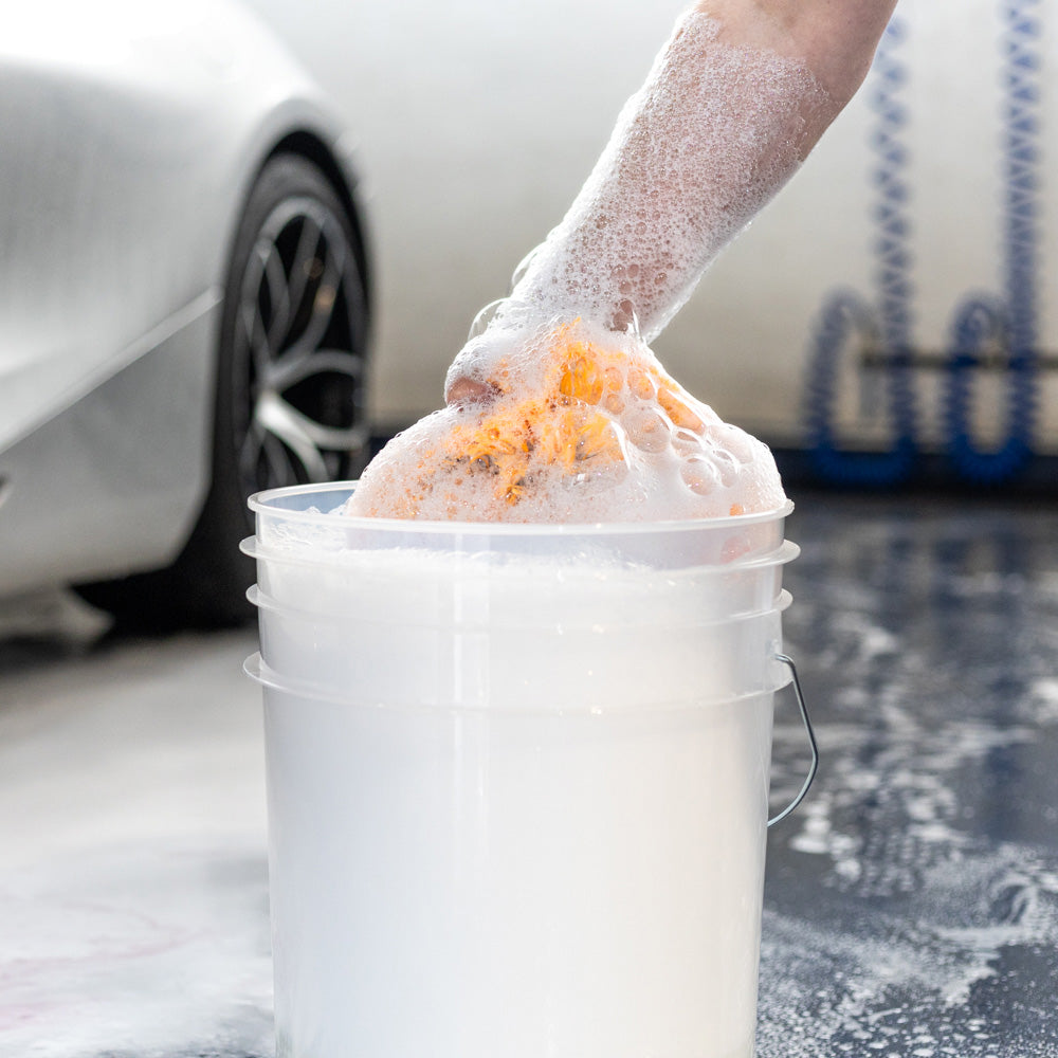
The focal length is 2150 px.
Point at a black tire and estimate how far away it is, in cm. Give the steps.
Location: (269, 390)
Edge pixels: (193, 623), (332, 187)
Size in the image = sqrt((332 - 193)^2 + (623 - 187)^2) = 458 px
Actual size: about 65.0 cm
Depth = focal length * actual size / size in the image = 2150 * 65.0 / 458 = 305.1 cm
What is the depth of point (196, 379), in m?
2.716
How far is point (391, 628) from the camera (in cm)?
159.4
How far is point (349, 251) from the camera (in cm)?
325.2
